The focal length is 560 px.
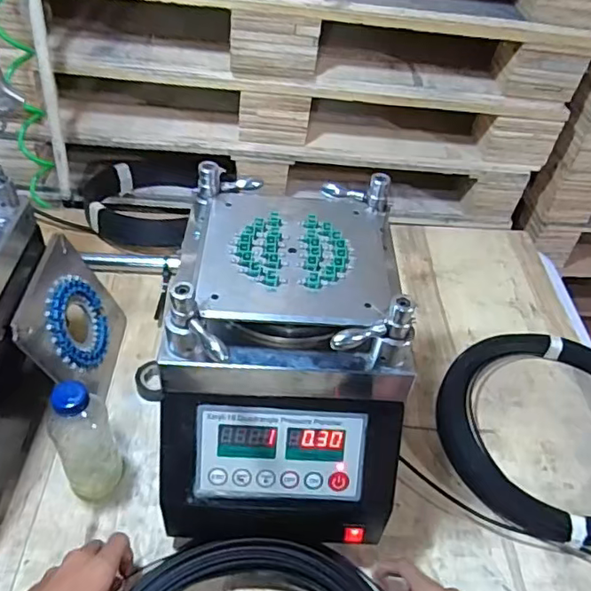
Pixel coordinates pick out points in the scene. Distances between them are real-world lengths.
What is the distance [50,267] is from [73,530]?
0.969ft

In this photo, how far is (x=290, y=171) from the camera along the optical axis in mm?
1040

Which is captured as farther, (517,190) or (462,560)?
(517,190)

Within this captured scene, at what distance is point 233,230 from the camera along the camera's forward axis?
52.4 centimetres

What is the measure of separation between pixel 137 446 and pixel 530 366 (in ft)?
1.783

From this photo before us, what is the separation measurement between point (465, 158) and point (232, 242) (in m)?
0.667

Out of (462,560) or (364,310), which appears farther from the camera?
(462,560)

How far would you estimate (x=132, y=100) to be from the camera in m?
1.073

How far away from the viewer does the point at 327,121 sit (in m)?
1.158

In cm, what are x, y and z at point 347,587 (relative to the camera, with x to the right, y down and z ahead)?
(5.1, 28.6, 54.4)

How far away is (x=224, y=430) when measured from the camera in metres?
0.502

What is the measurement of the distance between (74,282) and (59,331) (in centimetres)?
7.5

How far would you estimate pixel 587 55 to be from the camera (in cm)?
89.3

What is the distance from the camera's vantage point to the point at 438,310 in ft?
2.816

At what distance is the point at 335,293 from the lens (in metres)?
0.483

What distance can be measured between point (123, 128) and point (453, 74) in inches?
23.00

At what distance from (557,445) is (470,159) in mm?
543

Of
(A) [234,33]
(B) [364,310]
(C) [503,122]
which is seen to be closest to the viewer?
(B) [364,310]

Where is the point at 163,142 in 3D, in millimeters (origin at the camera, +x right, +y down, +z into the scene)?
(-235, -273, 992)

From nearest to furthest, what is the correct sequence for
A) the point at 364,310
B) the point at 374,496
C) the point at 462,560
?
the point at 364,310, the point at 374,496, the point at 462,560

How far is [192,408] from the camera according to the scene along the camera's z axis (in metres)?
0.494

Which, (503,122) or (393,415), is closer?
(393,415)

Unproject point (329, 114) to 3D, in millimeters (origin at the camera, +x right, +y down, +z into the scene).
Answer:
(71, -373, 1149)
